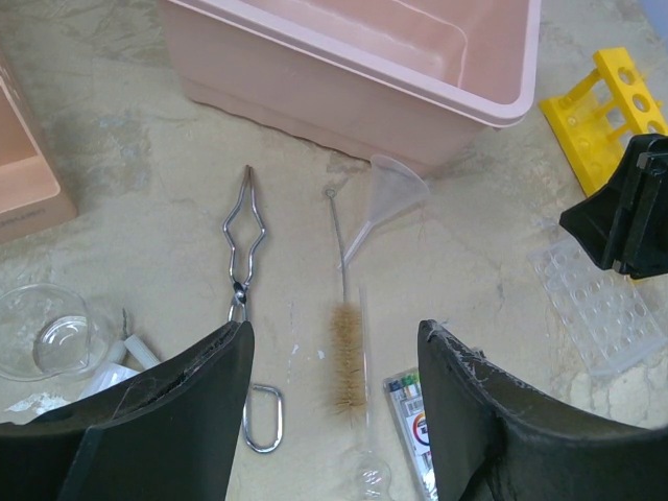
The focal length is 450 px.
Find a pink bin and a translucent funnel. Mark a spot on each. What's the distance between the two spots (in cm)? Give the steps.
Pink bin: pixel (385, 77), depth ≈ 29.6 cm
Translucent funnel: pixel (401, 190), depth ≈ 43.8 cm
Gap across the image ≈ 6.0 cm
Depth gap = 43.8 - 29.6 = 14.2 cm
Total distance = √(gap across the image² + depth gap²) = √(6.0² + 14.2²) = 15.4 cm
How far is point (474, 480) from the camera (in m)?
0.080
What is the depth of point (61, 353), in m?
0.316
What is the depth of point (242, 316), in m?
0.355
